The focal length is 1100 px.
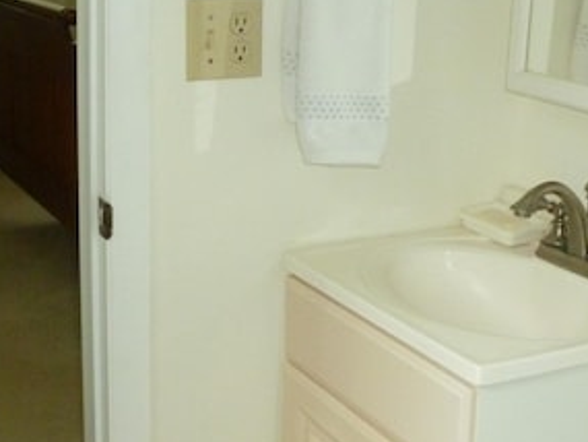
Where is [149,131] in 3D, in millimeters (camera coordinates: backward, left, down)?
(-1575, 209, -130)

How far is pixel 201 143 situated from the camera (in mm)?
1628

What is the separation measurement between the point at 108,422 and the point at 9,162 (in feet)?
8.92

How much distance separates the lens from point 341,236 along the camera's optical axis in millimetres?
1793

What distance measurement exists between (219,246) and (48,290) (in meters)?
2.25

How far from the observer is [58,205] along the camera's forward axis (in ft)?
12.0

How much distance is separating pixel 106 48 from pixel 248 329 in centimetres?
51

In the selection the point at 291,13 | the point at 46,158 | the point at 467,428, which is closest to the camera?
the point at 467,428

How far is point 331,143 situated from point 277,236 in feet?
0.63

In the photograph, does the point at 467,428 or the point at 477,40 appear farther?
the point at 477,40

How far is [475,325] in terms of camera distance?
1.76 meters

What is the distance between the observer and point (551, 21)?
1724 mm

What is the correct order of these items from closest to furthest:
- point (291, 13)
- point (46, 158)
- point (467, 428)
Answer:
point (467, 428) < point (291, 13) < point (46, 158)

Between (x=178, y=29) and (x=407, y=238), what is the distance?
1.76ft

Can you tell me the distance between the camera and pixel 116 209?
5.18 ft

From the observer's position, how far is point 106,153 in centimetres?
156

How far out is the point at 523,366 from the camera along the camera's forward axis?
4.44ft

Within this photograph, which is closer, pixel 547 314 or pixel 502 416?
pixel 502 416

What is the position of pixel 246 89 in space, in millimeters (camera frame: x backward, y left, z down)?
(-1640, 71, -196)

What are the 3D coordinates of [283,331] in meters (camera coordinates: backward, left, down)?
(-1.77, 0.02, 0.18)

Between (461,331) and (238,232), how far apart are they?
1.38ft

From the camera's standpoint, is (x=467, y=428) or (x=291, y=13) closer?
(x=467, y=428)

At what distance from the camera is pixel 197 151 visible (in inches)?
64.1
